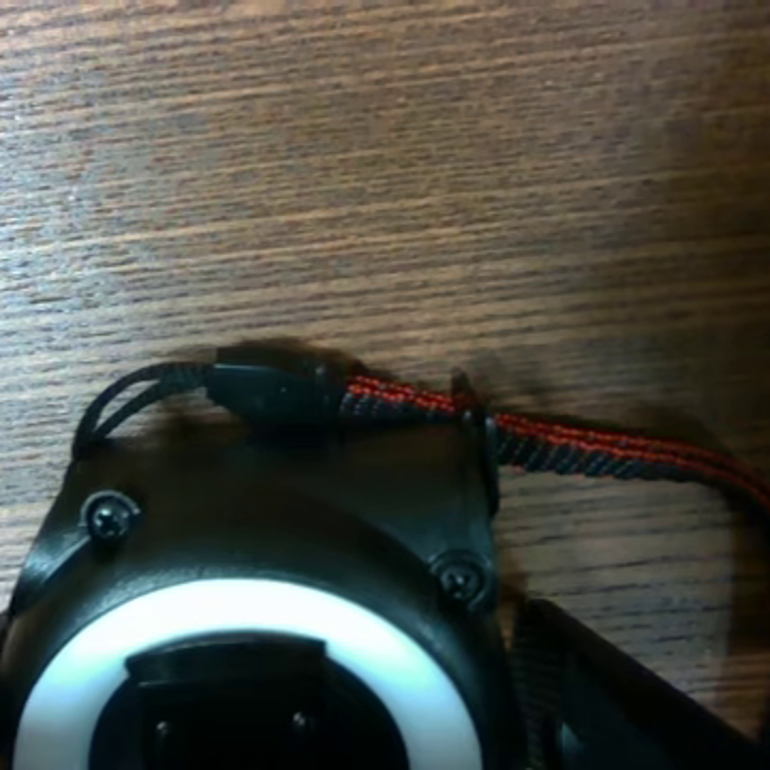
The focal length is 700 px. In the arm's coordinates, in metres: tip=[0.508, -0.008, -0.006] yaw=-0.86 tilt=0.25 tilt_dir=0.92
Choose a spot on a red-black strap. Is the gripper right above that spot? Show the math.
Red-black strap: at (632, 448)
Where the gripper would land: (284, 615)
Gap right in the image ~ 0.045 m
Gap up in the image ~ 0.026 m
Image right, in the arm's axes = (cos(yaw), sin(yaw)) = (cos(-0.86), sin(-0.86)) = (0.652, -0.758)
Image up, in the arm's axes = (-sin(yaw), cos(yaw)) = (0.758, 0.652)
Move = gap right * image right + gap up * image up = 0.045 * (0.652, -0.758) + 0.026 * (0.758, 0.652) = (0.049, -0.017) m
Goal = tip + move = (0.508, -0.008) + (0.049, -0.017) = (0.557, -0.025) m
Length of the move = sqrt(0.049**2 + (-0.017)**2) = 0.052 m
Lined up (within 0.02 m)? 0.052 >= 0.02, so no
